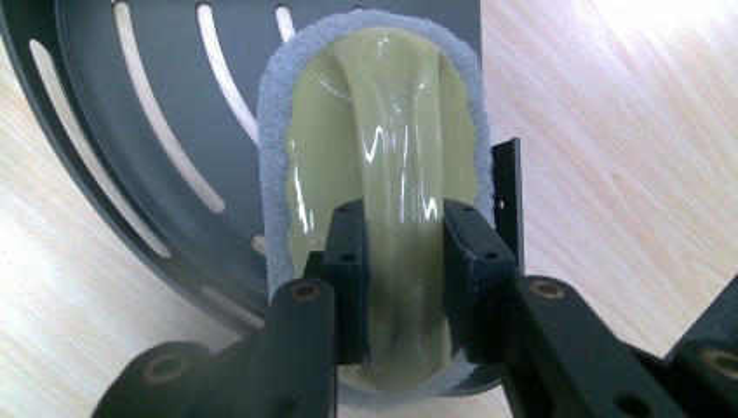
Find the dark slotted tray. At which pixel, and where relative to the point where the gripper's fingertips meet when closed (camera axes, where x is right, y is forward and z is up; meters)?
[148, 112], offset (-0.122, 0.082, 0.056)

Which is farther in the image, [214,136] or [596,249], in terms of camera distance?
[596,249]

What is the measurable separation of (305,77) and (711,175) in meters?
0.271

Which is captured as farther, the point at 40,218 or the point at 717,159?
the point at 717,159

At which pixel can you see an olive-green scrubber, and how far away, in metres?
(383,164), 0.088 metres

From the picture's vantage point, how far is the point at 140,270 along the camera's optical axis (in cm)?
19.6

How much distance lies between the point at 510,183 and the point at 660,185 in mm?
121

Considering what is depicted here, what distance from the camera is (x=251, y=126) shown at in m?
0.200

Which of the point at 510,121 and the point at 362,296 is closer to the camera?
the point at 362,296

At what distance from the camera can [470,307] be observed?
7.8cm

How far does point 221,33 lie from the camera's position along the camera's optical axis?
19.7cm

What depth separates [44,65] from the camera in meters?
0.184

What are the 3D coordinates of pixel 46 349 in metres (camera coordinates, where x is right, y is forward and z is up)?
(-0.164, 0.191, -0.072)

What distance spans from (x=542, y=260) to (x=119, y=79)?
0.831ft

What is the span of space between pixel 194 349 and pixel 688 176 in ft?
0.955

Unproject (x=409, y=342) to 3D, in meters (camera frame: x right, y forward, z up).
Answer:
(0.010, 0.093, -0.033)

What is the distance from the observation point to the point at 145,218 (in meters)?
0.193

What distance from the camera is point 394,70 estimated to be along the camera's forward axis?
90 millimetres

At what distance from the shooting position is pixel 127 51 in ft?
0.629
